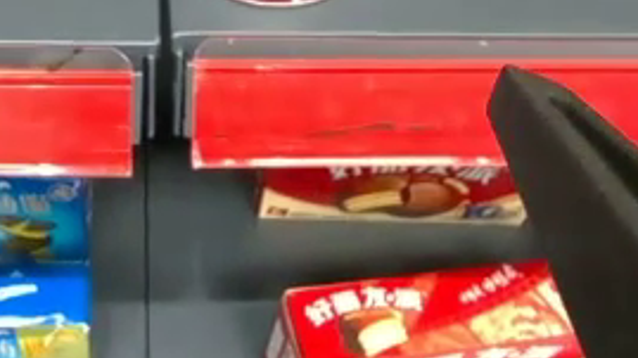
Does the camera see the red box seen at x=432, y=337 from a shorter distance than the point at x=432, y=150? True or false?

false

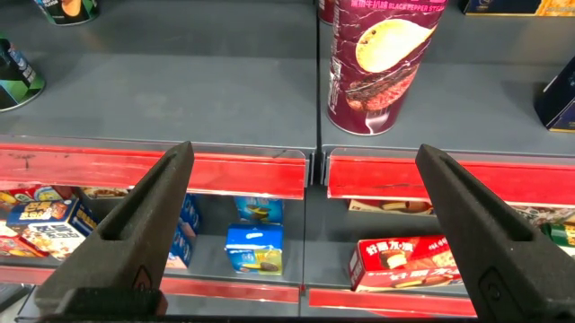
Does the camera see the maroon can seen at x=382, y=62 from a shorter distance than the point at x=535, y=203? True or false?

true

